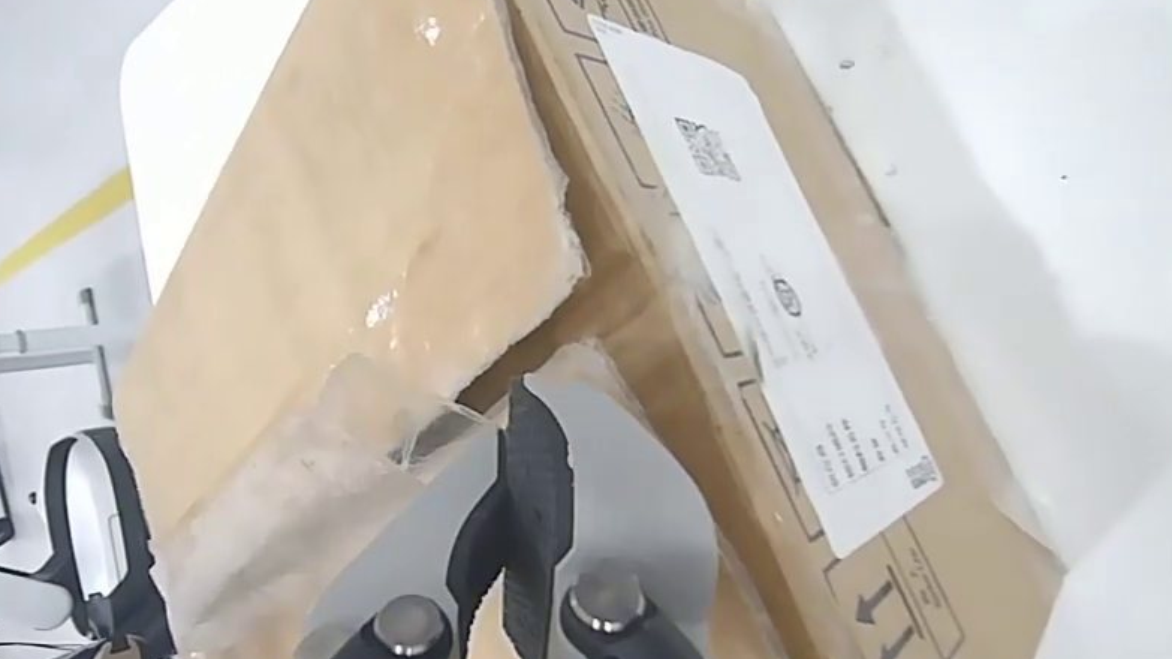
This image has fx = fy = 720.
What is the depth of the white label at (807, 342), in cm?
17.7
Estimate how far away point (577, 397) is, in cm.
10.7
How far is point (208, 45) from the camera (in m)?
0.532
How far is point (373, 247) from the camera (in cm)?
15.9
